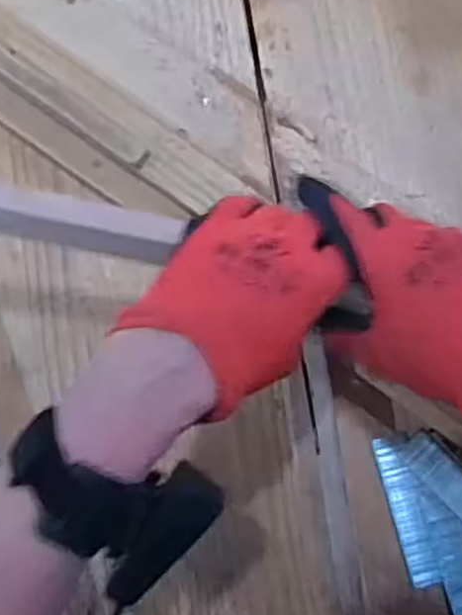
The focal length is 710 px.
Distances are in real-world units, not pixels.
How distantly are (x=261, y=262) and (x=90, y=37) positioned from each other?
0.348 meters

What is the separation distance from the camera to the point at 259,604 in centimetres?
55.5

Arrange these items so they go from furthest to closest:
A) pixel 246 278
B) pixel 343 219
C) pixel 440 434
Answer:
pixel 440 434 → pixel 343 219 → pixel 246 278

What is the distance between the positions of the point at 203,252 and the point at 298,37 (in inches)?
12.63

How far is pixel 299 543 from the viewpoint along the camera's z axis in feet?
1.820

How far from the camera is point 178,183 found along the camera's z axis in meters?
0.561

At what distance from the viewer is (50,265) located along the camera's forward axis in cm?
61.5

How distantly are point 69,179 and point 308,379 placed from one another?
26.5cm

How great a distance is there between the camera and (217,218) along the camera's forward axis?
38.8 cm

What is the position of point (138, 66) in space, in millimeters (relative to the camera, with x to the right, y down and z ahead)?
(-75, -199, 593)

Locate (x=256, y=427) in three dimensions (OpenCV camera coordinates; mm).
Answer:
(21, 96, 566)

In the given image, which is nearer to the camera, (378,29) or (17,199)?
(17,199)

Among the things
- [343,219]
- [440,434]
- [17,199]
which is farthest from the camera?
[440,434]

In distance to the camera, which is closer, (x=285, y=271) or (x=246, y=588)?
(x=285, y=271)

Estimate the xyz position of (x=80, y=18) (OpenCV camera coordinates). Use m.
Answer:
(-0.125, -0.243, 0.608)

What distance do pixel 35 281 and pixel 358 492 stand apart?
1.051ft

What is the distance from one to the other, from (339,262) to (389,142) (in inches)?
9.54

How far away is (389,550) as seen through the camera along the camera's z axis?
0.539m

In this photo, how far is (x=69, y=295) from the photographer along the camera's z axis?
0.607 metres

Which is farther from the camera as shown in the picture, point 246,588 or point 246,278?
point 246,588

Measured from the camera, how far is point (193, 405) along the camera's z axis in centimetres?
32.9

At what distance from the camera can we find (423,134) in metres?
0.573

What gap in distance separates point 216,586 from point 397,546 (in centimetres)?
14.5
